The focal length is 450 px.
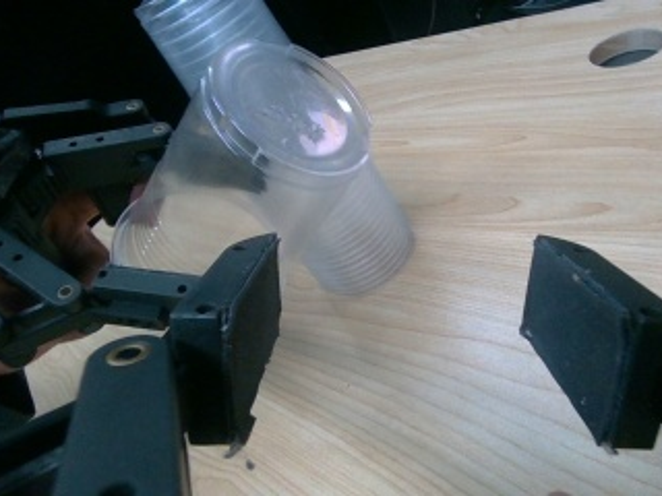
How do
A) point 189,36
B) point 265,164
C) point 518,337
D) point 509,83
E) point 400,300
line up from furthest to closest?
1. point 509,83
2. point 400,300
3. point 518,337
4. point 189,36
5. point 265,164

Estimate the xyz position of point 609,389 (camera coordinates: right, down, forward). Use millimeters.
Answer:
(47, 24, 72)

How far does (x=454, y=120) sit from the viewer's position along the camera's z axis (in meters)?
0.364

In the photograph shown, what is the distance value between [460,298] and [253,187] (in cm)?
15.7

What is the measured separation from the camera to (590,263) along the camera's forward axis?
8.4cm

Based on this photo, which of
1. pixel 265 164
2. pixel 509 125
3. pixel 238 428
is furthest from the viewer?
pixel 509 125

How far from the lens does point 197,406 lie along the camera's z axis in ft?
0.240

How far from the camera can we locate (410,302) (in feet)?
0.844

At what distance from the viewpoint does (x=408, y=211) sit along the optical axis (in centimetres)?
31.4

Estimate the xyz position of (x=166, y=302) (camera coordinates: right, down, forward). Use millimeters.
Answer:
(-52, 17, 145)

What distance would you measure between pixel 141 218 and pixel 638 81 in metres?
0.317

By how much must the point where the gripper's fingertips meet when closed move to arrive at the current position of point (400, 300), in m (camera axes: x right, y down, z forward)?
(0.025, 0.023, 0.151)

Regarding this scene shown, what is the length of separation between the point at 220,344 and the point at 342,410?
0.584ft

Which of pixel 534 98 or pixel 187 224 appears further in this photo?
pixel 534 98

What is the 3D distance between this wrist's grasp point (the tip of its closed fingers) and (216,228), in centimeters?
6.1

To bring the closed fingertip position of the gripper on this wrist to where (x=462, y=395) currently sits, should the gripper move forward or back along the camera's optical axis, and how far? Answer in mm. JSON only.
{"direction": "forward", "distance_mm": 94}

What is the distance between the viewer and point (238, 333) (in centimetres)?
7.5

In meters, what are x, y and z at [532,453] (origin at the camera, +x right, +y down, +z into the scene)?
(0.081, 0.083, 0.175)

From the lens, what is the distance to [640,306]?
0.225 feet

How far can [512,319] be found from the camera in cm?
21.9

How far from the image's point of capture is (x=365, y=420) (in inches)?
8.72

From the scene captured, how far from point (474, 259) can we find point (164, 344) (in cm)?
21.5

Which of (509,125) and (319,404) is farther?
(509,125)

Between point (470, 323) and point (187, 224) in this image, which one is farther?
point (470, 323)

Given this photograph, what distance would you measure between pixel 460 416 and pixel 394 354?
5.1 cm

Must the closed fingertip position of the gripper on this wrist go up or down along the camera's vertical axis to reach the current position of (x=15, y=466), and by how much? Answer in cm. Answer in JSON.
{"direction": "down", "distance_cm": 2.2}

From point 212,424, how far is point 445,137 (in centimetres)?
32.2
